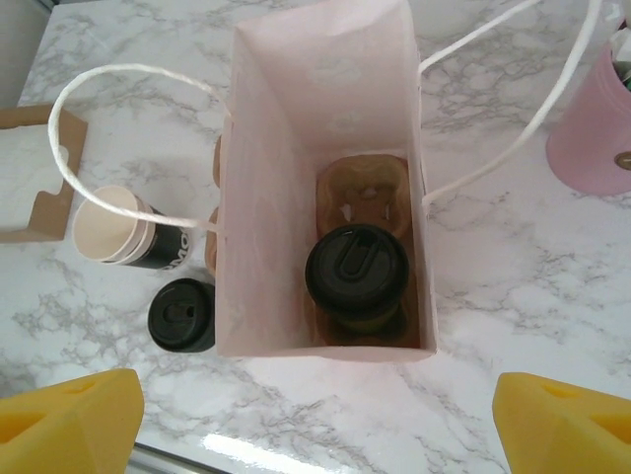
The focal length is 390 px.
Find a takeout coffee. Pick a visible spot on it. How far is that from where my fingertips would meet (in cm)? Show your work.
Where the fingertips would meet: pixel (317, 390), depth: about 9.3 cm
Takeout coffee: pixel (358, 272), depth: about 32.0 cm
Forward = object depth - fingertip depth = 32.0 - 9.3 = 22.7 cm
Right of the fingertips: about 3.5 cm
Down from the fingertips: about -1.0 cm
Distance = sqrt(forward^2 + right^2 + down^2) = sqrt(22.7^2 + 3.5^2 + (-1.0)^2) = 23.0 cm
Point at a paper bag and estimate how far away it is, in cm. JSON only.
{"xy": [325, 109], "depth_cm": 34.4}
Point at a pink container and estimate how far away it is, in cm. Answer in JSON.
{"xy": [596, 128], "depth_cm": 32.9}
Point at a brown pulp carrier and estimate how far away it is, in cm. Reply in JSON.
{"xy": [364, 193], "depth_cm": 47.3}
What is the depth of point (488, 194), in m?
0.441
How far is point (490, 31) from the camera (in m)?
0.492
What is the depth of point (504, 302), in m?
0.408
